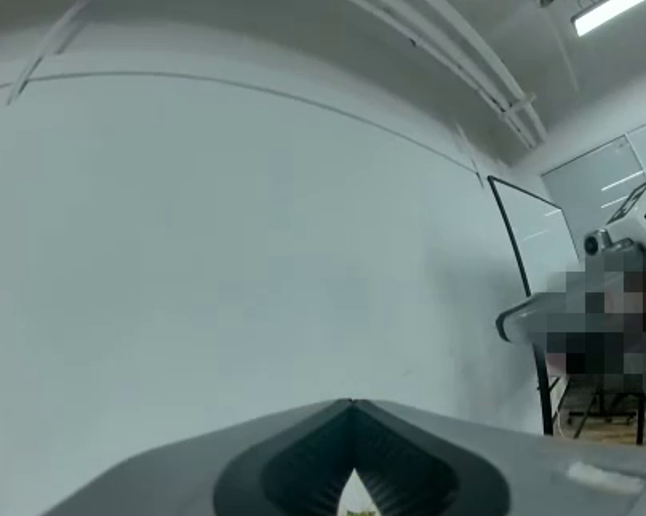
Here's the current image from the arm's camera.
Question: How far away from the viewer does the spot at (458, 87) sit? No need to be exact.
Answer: 74 inches

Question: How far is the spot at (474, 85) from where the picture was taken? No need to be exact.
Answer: 52 inches

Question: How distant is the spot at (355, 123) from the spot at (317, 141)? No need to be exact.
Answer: 11 inches

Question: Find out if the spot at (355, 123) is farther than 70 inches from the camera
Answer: nope

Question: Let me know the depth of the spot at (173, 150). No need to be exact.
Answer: 23 inches

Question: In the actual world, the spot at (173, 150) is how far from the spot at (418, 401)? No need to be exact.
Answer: 41 inches

